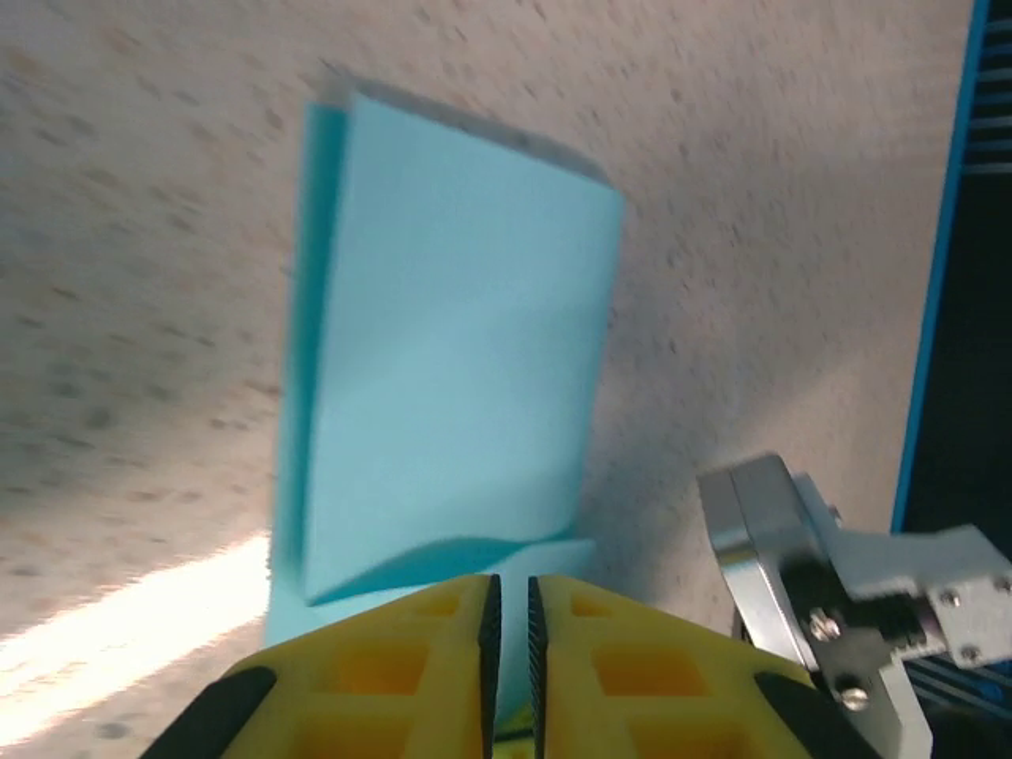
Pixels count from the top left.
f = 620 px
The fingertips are 0.06 m off the table.
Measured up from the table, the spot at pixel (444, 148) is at 0.00 m.
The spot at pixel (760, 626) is 0.07 m above the table.
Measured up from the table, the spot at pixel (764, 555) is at 0.07 m.
